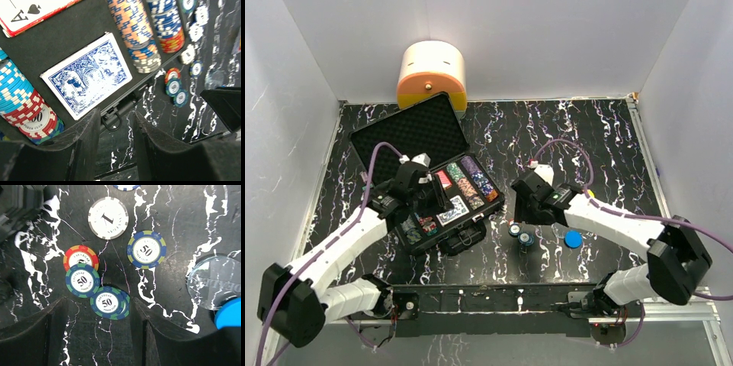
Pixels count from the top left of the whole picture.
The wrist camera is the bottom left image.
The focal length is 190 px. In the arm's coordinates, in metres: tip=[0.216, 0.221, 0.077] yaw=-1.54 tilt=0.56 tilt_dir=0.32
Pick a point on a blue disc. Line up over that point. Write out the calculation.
Blue disc: pixel (240, 312)
Spot straight below the gripper: (109, 276)
Error right in the picture ≈ 0.139 m
Error up in the picture ≈ -0.027 m
Picture right, in the arm's axes = (cos(yaw), sin(yaw)) = (cos(-1.54), sin(-1.54)) = (0.031, -1.000)
Picture up, in the arm's axes = (-sin(yaw), cos(yaw)) = (1.000, 0.031)
Move = error right × picture right + error up × picture up = 0.139 × (0.031, -1.000) + (-0.027) × (1.000, 0.031) = (-0.023, -0.140) m
Goal = tip + move = (0.216, 0.221) + (-0.023, -0.140) = (0.193, 0.081) m
Length of the move = √((-0.023)² + (-0.140)²) = 0.142 m
Lined up to begin with (within 0.02 m)? 0.142 ≥ 0.02, so no
